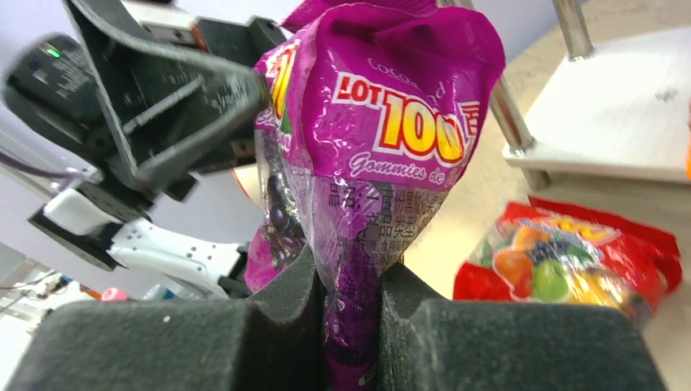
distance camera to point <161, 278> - 75 cm
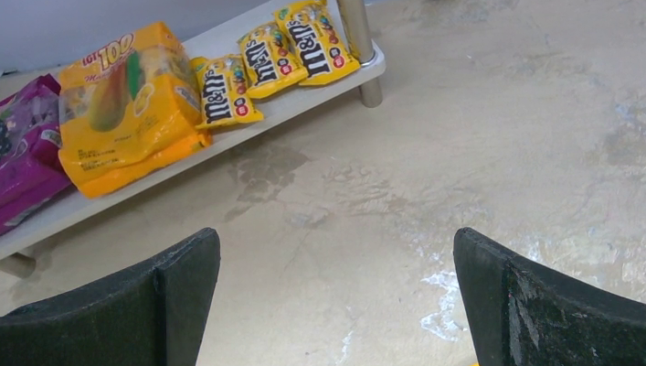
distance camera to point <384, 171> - 42 cm
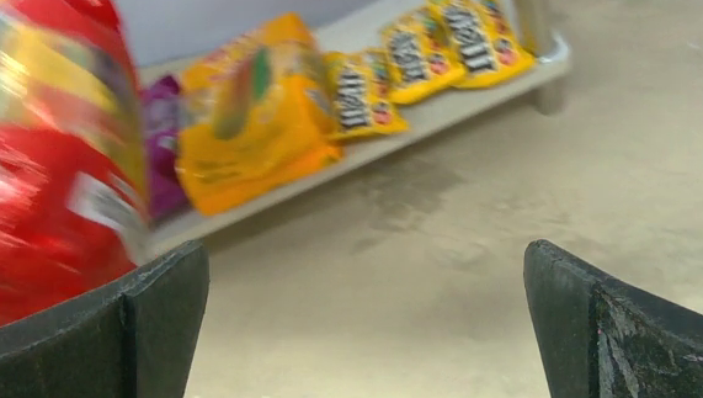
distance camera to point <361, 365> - 41 cm
